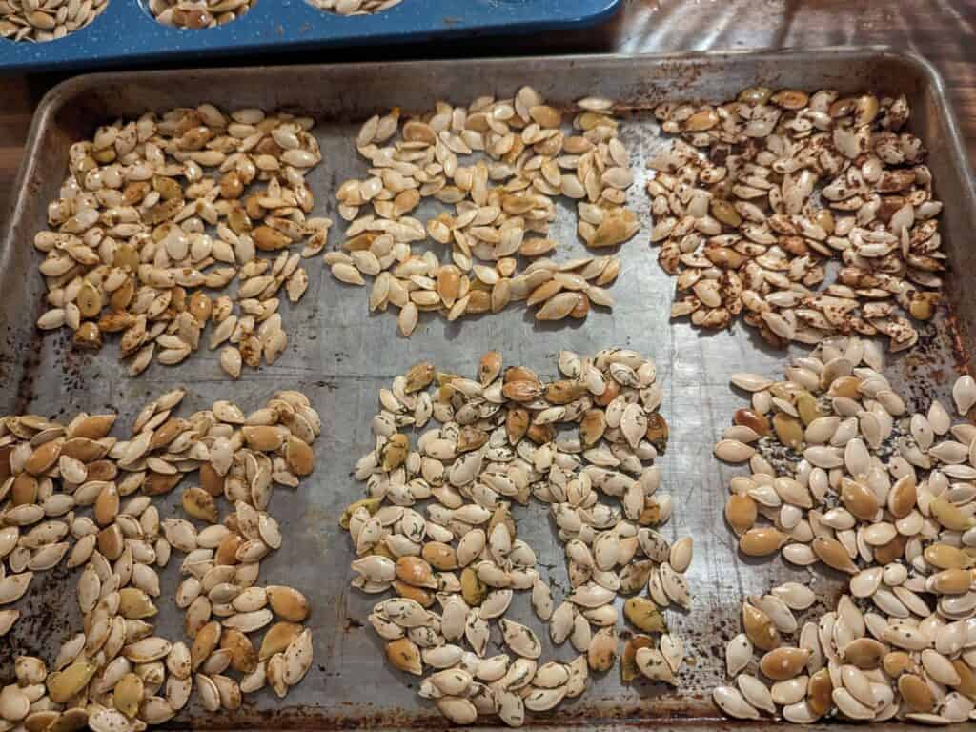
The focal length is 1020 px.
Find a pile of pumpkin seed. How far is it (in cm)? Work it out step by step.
Pixel: (486, 207)
Edge pixels: (325, 256), (633, 180)
Size in the image = √((633 − 325)² + (256 − 180)²) = 317 px
Actual size ≈ 14.5 cm
Distance from the camera = focal length × actual size / size in the image = 1020 × 14.5 / 317 = 46.7 cm
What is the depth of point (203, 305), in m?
0.451
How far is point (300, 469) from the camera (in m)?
0.420
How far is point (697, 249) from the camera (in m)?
0.456
